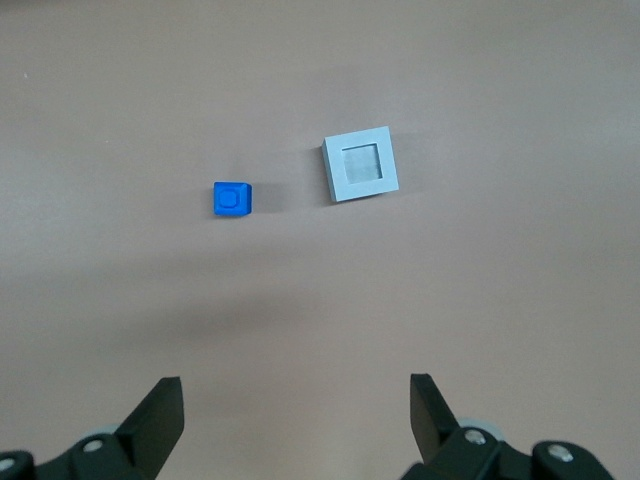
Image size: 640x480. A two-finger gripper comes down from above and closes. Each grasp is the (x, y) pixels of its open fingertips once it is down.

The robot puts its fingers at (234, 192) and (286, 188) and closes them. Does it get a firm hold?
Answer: No

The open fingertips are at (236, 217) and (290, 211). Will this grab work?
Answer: No

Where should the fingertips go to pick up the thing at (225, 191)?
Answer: [[210, 199], [256, 200]]

